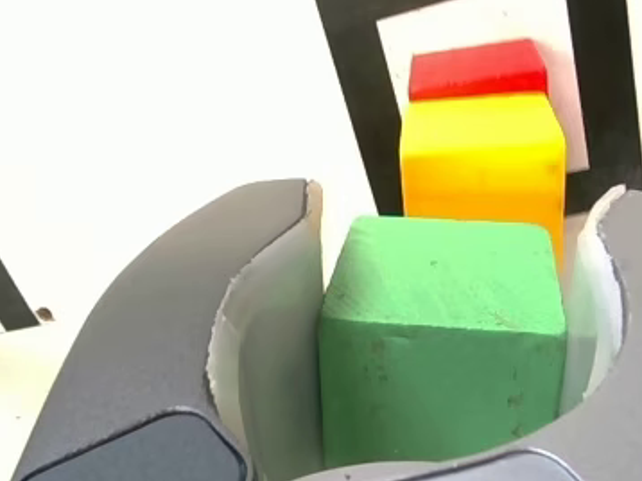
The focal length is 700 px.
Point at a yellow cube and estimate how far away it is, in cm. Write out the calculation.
Position in the image: (479, 160)
Edge pixels: (402, 181), (563, 181)
Apparent size = 563 − 402 = 161 px
Physical size ≈ 4.0 cm
Distance from the camera = focal length × physical size / apparent size = 700 × 4.0 / 161 = 17.4 cm
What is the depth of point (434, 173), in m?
0.180
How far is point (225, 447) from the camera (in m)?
0.070
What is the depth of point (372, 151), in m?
0.262
